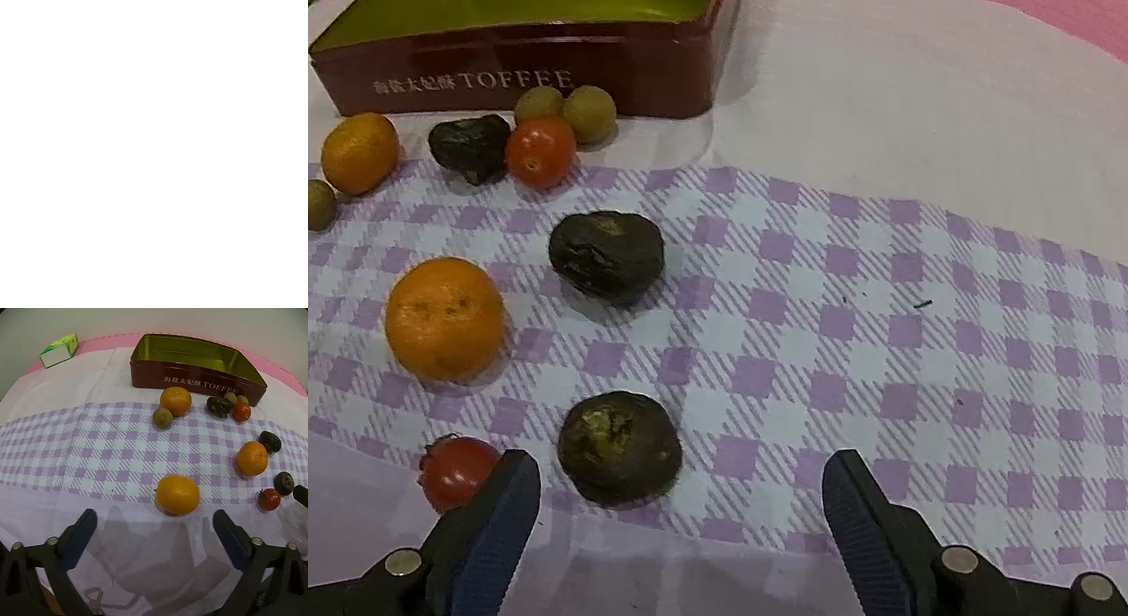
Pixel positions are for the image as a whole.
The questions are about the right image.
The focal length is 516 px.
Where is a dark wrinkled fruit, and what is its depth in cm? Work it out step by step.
Location: (619, 445)
Endpoints: (561, 468), (676, 430)
Apparent size = sqrt((676 - 561)^2 + (468 - 430)^2) = 121 px
Actual size ≈ 3.5 cm
Depth = focal length * actual size / apparent size = 516 * 3.5 / 121 = 14.9 cm
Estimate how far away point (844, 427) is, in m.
0.158
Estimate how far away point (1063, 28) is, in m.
0.279
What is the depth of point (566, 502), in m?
0.150
